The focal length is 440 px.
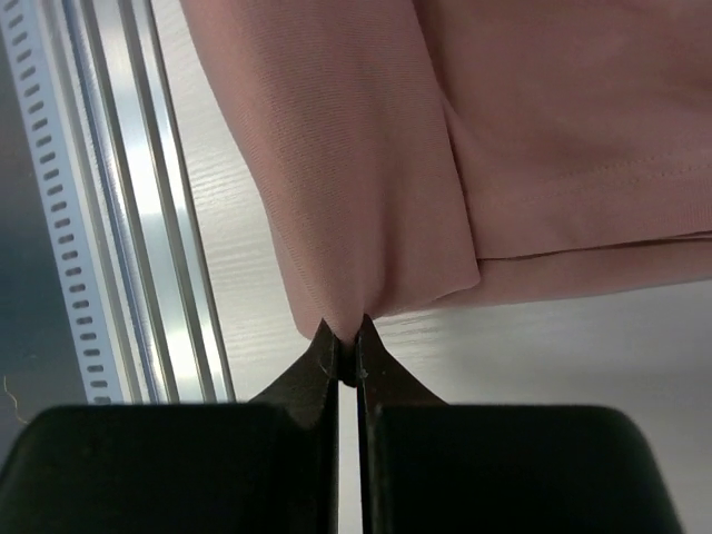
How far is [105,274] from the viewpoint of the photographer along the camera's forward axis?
27.2 centimetres

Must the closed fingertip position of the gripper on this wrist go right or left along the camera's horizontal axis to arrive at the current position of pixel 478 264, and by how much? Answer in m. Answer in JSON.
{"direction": "right", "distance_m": 0.052}

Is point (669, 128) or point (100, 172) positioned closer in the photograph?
point (669, 128)

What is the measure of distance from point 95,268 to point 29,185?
83 mm

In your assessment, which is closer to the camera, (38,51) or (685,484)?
(685,484)

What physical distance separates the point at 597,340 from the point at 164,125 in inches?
9.31

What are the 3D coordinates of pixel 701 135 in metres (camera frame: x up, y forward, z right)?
(0.042, 0.137, 0.110)

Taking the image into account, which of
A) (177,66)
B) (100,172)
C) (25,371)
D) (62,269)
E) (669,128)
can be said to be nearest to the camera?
(669,128)

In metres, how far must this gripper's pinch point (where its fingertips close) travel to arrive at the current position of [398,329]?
0.052

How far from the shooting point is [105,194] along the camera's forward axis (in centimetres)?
26.2

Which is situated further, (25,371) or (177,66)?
(25,371)

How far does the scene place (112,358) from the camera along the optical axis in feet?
0.917

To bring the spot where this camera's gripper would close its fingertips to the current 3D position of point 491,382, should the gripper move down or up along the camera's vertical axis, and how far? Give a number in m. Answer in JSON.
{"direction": "down", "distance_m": 0.027}

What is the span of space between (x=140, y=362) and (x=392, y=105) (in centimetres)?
22.2

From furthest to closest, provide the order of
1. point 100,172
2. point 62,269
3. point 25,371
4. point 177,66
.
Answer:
1. point 25,371
2. point 62,269
3. point 100,172
4. point 177,66

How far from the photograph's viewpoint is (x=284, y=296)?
0.220m

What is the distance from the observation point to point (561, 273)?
160 mm

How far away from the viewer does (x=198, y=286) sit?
0.243 m

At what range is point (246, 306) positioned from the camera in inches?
9.11

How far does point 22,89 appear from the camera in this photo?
0.285 m

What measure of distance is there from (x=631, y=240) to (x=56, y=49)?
1.076 ft

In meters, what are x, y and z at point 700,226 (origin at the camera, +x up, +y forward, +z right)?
(0.013, 0.139, 0.112)

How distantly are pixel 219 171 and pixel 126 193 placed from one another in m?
0.072

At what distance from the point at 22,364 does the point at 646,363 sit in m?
0.397

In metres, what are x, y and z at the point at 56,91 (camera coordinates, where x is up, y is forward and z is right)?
(0.111, 0.271, -0.187)

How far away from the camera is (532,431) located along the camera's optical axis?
0.033 meters

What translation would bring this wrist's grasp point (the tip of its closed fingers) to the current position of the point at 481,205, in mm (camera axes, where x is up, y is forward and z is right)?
(45, 20, 51)
